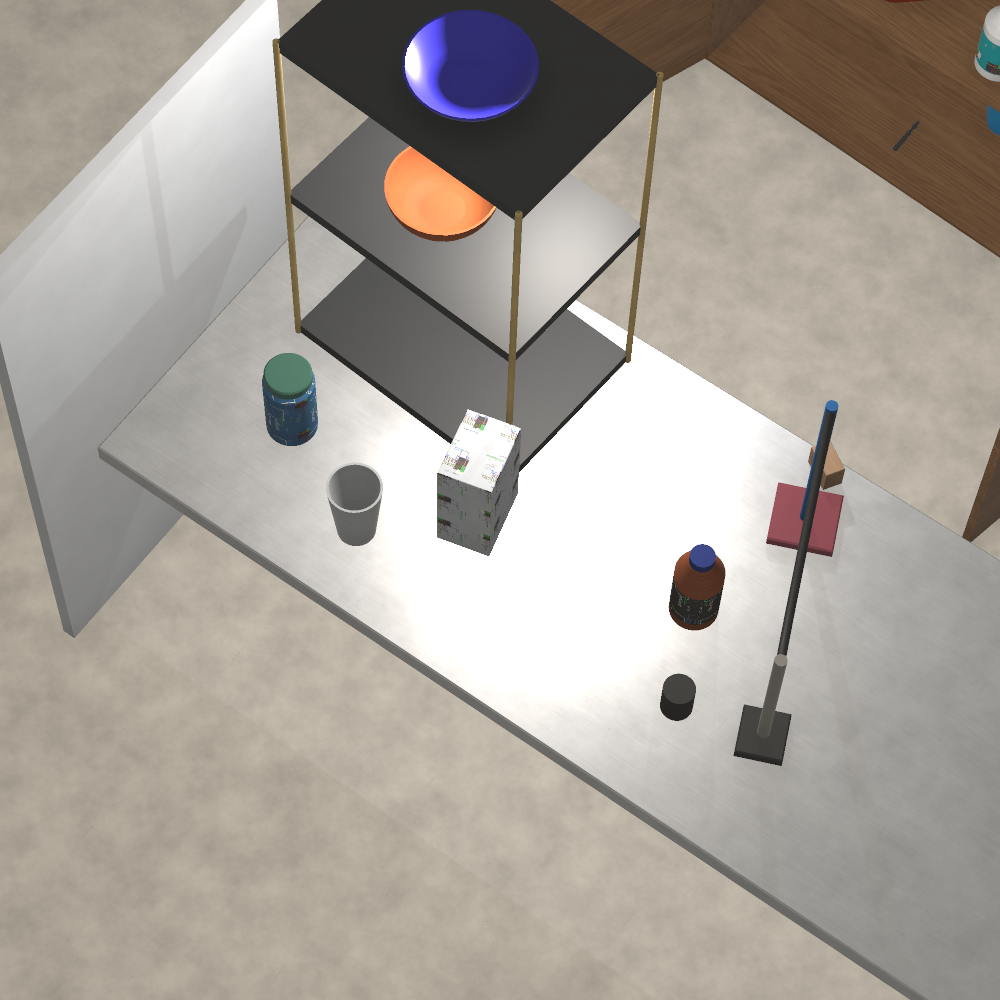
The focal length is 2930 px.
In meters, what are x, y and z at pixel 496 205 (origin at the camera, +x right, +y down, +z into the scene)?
(-0.004, -0.306, 3.046)

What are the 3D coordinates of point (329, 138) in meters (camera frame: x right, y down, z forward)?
(-0.268, -0.567, 4.596)

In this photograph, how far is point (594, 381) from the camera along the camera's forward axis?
3595mm

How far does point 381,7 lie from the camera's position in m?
3.148

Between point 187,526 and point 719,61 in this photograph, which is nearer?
point 187,526

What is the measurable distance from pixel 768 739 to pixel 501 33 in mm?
873

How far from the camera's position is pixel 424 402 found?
3577mm

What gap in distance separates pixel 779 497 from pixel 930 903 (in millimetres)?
532

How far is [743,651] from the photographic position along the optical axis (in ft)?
11.301

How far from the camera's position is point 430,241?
334.7cm

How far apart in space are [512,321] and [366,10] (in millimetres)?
371

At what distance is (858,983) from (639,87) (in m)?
1.424

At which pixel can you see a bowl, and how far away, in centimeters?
[432,200], 336.9 centimeters

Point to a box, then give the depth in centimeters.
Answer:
(478, 482), 336.1 centimeters

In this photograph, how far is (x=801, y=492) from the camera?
3.530 metres

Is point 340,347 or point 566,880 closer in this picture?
point 340,347

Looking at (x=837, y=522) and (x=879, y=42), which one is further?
(x=879, y=42)

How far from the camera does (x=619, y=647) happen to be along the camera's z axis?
3.444 m

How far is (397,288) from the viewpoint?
11.987ft
